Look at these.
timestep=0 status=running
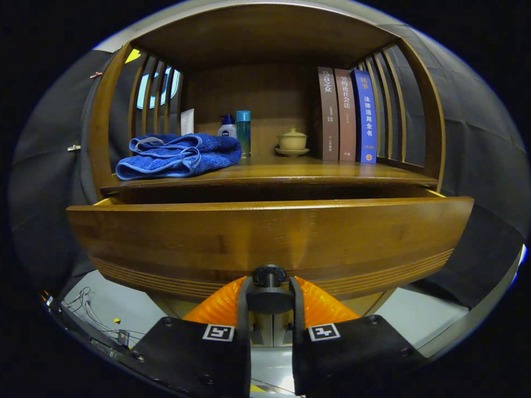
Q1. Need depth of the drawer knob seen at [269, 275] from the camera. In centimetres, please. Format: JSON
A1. {"value_cm": 12.6}

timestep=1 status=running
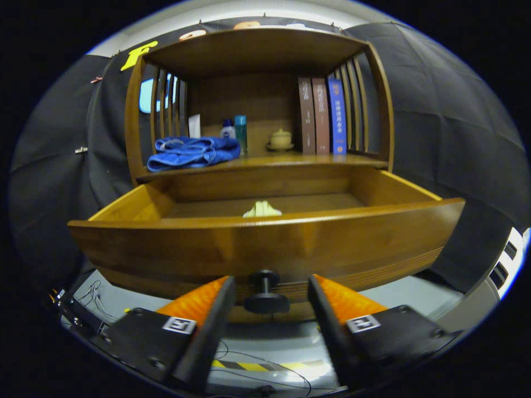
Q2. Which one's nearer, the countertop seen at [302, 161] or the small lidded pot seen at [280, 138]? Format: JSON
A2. {"value": "countertop"}

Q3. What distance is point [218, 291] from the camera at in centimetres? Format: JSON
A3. {"value_cm": 10.7}

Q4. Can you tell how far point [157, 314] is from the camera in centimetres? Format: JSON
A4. {"value_cm": 6.1}

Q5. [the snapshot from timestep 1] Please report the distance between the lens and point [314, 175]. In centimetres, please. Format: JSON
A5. {"value_cm": 42.2}

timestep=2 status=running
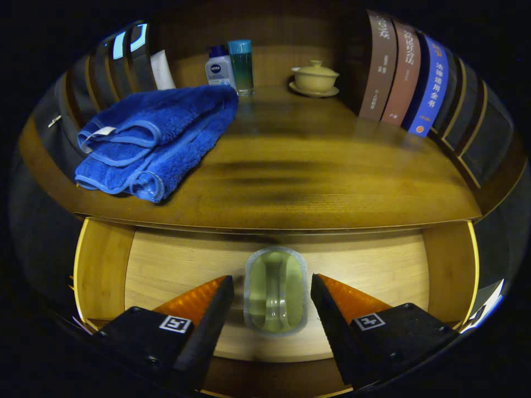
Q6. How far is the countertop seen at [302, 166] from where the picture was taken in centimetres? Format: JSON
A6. {"value_cm": 15.4}

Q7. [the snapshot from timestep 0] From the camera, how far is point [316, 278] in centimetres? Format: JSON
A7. {"value_cm": 13.7}

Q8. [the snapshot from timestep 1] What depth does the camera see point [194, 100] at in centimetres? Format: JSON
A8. {"value_cm": 54.6}

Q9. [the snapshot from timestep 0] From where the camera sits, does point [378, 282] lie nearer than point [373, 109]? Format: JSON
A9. {"value": true}

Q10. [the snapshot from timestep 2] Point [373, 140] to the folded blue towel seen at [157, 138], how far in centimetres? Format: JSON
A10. {"value_cm": 22.5}

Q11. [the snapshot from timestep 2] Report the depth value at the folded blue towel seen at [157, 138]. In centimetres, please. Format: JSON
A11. {"value_cm": 12.0}

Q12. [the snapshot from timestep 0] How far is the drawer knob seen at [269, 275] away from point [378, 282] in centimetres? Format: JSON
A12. {"value_cm": 11.2}

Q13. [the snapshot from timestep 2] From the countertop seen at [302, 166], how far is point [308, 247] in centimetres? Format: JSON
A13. {"value_cm": 11.5}

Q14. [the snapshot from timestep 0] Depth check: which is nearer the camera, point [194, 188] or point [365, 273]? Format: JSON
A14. {"value": "point [365, 273]"}

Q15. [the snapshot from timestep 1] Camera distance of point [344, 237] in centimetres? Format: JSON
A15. {"value_cm": 13.5}

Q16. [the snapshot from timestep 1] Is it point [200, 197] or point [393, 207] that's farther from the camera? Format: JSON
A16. {"value": "point [200, 197]"}

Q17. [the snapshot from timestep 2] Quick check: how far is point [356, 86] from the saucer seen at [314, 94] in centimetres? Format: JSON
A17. {"value_cm": 7.4}

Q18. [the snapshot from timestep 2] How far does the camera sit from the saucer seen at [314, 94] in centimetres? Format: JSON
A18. {"value_cm": 24.4}

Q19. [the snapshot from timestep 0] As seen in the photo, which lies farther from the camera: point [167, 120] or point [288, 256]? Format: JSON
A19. {"value": "point [167, 120]"}

